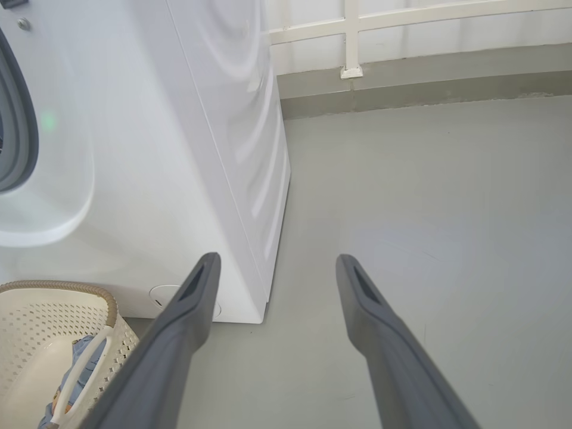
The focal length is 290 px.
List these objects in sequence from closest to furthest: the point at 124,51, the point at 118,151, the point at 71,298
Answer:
the point at 124,51, the point at 118,151, the point at 71,298

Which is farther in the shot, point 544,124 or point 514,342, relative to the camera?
point 544,124

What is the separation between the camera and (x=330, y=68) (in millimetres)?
1003

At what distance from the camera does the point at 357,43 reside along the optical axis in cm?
88.4

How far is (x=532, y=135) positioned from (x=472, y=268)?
46.1cm

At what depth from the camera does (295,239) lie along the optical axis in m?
0.59

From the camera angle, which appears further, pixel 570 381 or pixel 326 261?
pixel 326 261

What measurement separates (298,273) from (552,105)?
842 mm

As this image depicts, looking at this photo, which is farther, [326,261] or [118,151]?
[326,261]

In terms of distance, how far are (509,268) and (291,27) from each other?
827 millimetres

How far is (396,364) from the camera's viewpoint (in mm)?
64

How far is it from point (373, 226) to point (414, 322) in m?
0.20

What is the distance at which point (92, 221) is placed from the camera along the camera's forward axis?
310 millimetres

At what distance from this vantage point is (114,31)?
177 mm

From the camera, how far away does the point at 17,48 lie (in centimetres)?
20.6

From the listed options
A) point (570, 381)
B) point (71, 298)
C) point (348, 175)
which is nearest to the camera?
point (570, 381)

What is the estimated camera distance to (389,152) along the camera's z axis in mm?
757

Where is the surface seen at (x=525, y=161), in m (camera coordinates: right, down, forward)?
(0.522, -0.115, 0.648)

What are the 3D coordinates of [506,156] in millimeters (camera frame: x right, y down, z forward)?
(496, -130, 670)

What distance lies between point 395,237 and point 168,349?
541mm

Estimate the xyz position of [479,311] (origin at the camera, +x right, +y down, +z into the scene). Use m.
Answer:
(0.280, 0.140, 0.432)

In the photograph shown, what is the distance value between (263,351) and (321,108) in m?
0.75

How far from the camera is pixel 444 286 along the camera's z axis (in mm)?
468
